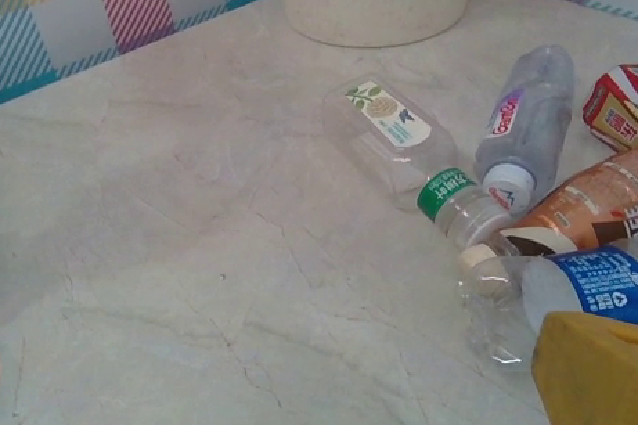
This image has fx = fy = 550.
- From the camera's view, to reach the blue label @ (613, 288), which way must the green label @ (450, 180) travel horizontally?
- right
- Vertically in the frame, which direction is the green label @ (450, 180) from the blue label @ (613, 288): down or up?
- up
